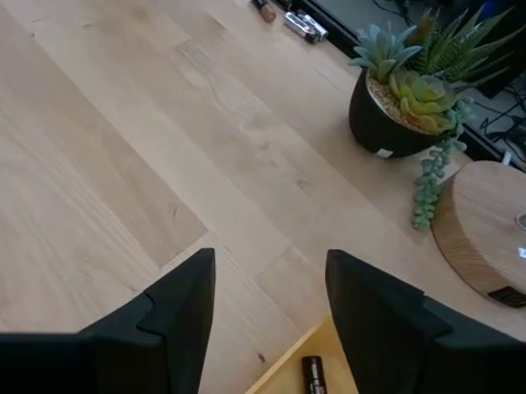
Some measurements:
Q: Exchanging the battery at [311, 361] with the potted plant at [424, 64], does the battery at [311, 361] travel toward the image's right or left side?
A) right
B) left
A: A) right
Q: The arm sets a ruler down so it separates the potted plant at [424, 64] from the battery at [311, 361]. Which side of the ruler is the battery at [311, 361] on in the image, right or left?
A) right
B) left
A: B) left
